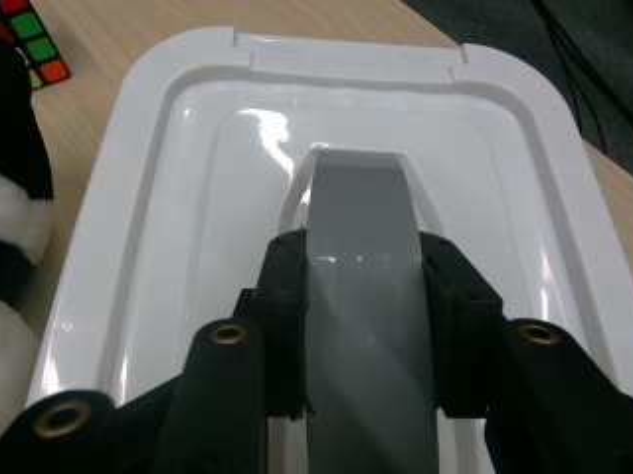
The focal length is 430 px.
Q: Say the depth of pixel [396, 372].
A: 3 in
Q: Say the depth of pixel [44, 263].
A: 10 in
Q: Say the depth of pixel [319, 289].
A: 4 in
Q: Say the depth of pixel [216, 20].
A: 14 in
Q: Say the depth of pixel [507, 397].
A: 3 in
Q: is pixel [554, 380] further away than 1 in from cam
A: yep
